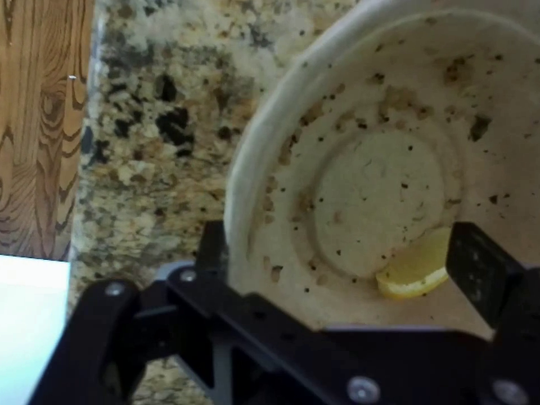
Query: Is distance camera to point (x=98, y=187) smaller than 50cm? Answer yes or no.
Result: yes
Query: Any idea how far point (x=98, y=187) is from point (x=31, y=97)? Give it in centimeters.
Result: 99.4cm
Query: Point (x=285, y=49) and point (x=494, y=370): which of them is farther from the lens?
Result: point (x=285, y=49)
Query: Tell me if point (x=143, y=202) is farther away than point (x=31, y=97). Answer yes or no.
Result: no
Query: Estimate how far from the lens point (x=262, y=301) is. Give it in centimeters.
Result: 9.7cm
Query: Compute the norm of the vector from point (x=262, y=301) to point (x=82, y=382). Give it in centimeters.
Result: 4.1cm
